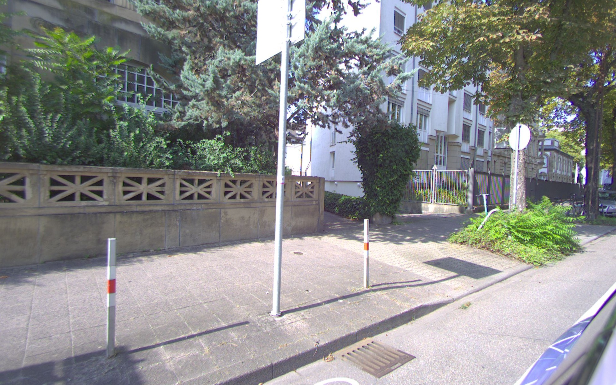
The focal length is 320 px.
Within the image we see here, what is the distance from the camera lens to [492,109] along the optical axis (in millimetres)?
8837

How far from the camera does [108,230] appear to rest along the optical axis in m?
5.07

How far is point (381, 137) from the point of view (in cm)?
956

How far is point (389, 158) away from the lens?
9.38 m

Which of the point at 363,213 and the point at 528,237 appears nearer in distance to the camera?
the point at 528,237

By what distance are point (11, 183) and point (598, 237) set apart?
48.8 ft

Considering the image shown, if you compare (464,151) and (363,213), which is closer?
(363,213)

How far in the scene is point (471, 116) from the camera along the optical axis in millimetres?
29958

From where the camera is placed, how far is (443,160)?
89.9ft

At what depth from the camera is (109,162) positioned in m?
5.24

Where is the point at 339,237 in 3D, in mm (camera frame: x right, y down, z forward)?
(862, 1110, 7592)

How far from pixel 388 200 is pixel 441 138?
782 inches

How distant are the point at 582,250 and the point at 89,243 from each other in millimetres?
10710

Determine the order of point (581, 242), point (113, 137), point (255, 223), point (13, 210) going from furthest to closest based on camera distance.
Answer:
point (581, 242) → point (255, 223) → point (113, 137) → point (13, 210)

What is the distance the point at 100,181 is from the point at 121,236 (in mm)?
926

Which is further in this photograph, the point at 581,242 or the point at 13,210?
the point at 581,242

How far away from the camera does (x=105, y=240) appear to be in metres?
5.06

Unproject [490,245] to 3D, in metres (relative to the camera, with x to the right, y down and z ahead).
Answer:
(4.31, 1.25, 7.35)

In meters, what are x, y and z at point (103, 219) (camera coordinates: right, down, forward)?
(-3.14, 0.47, 4.99)

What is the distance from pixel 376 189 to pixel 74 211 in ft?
24.9

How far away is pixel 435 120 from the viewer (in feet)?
80.5

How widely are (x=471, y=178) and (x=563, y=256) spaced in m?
8.88

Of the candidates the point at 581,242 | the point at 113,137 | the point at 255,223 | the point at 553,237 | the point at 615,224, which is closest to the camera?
the point at 113,137
